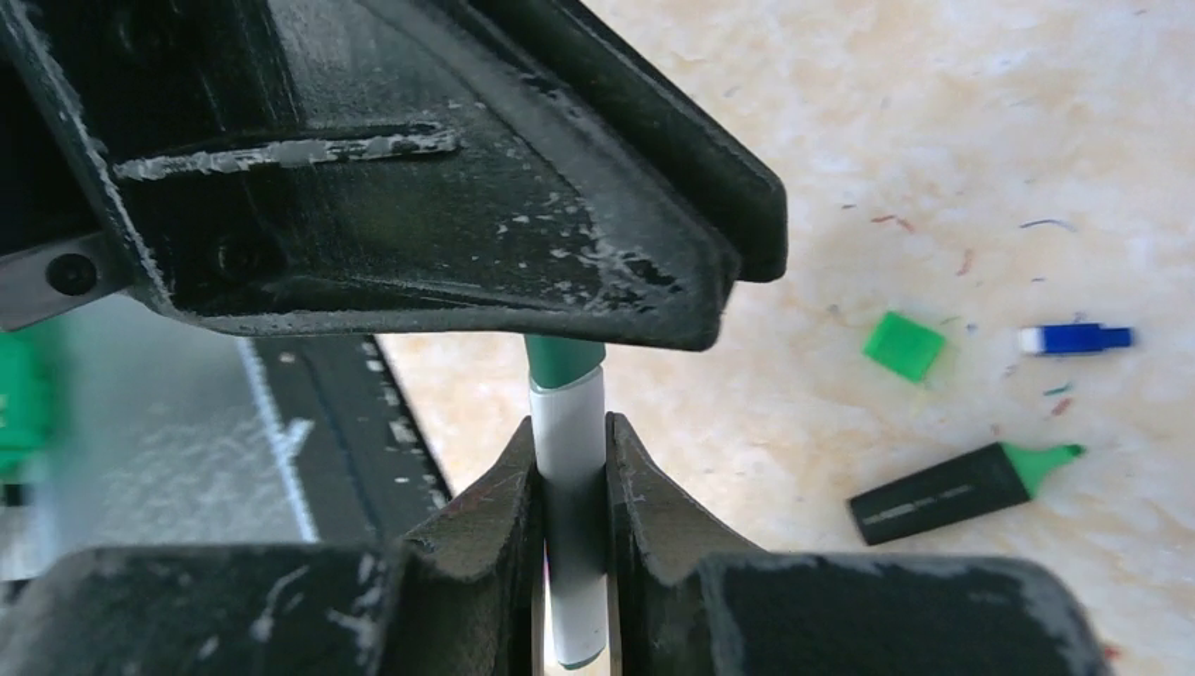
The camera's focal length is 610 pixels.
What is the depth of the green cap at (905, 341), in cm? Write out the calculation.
Real span ≈ 2.5 cm
Endpoints: (890, 370), (916, 324)
Apparent span = √((916 - 890)² + (370 - 324)²) = 53 px
Depth = focal length × real span / apparent span = 610 × 2.5 / 53 = 28.8 cm
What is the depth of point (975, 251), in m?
0.298
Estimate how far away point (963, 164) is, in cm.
30.8
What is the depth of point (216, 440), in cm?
54.7
